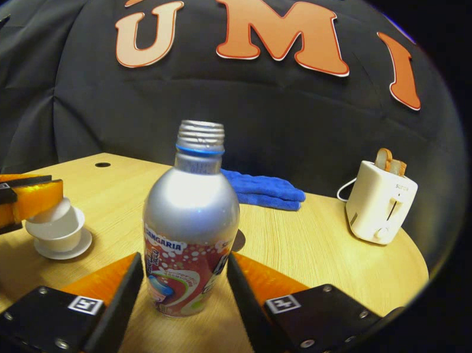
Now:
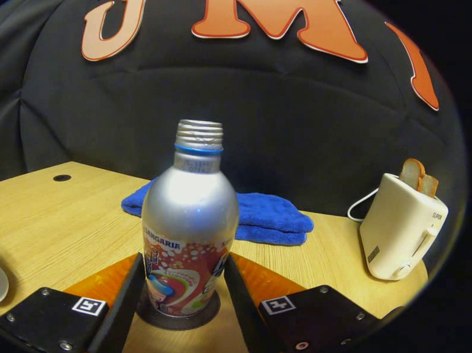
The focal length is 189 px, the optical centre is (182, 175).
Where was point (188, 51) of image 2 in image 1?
[213, 67]
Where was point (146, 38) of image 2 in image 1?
[178, 52]
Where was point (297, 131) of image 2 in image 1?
[291, 129]
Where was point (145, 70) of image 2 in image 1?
[176, 79]
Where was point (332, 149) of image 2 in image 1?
[320, 142]
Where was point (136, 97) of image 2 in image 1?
[168, 100]
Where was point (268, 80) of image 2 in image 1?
[269, 90]
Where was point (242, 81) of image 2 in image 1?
[250, 90]
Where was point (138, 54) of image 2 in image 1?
[171, 65]
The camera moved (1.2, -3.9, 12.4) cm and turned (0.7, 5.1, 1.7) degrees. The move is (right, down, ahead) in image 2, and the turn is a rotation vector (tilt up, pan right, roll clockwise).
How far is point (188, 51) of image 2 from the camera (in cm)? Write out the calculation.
In image 1: (213, 67)
Lens distortion: too large to triangulate
Depth by eye ≈ 31.6 cm
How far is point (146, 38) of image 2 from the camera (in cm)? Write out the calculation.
In image 1: (178, 52)
Lens distortion: too large to triangulate
Depth by eye ≈ 32.6 cm
